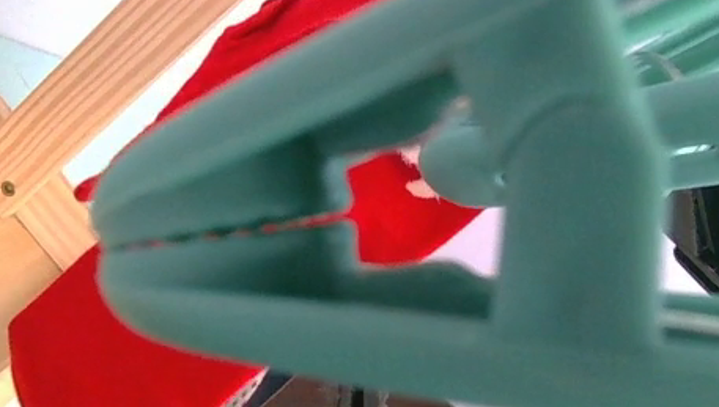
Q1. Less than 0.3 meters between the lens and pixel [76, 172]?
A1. No

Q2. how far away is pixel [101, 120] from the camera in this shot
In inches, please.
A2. Approximately 18.1 inches

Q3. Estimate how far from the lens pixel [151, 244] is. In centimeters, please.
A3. Approximately 8.7 centimeters

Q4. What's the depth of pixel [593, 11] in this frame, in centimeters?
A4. Approximately 6.1 centimeters

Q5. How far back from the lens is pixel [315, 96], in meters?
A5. Approximately 0.073 meters

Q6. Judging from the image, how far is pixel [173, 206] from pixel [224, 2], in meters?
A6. Approximately 0.362 meters

